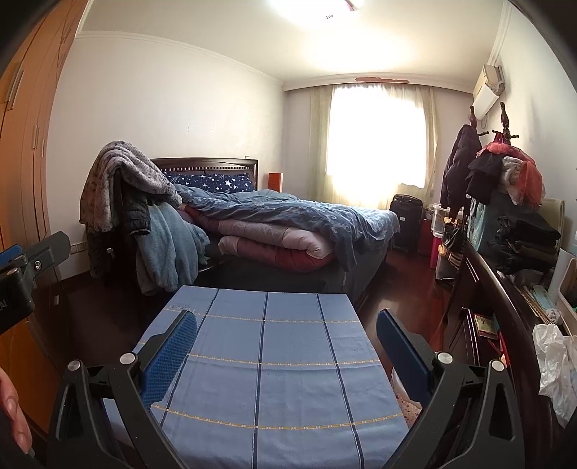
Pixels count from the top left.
1. I'd like the distance from the camera to point x=306, y=89. Reply in plain English.
3.08 meters, roughly.
2. ok so point x=260, y=80 and point x=366, y=292, which one is further away from the camera in this shot
Reply in plain English.
I'd go with point x=260, y=80.
3. distance from point x=306, y=89 to point x=366, y=292? Reply in plain English.
Around 3.40 meters.
4. Between point x=213, y=161 and point x=260, y=80, what's the distance? Reply in plain English.
1.66 meters or so.
